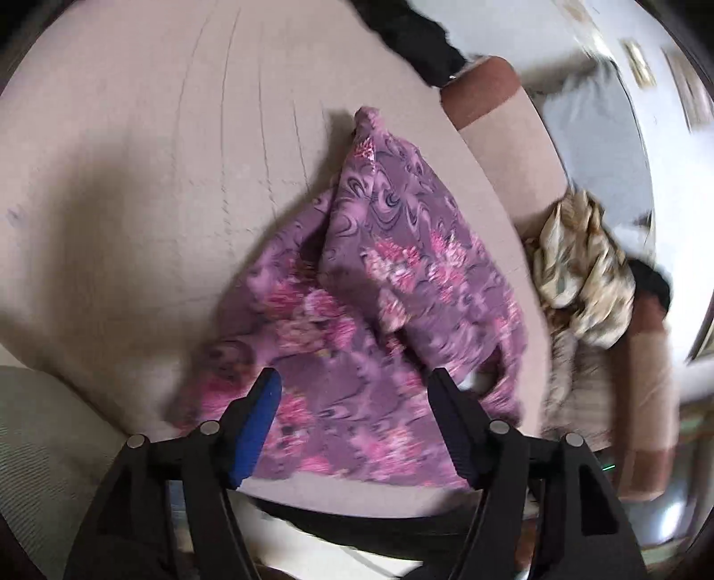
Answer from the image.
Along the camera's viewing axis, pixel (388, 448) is 23.3 cm out.
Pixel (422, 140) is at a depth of 39.4 cm.
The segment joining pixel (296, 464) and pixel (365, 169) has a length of 23.9 cm.
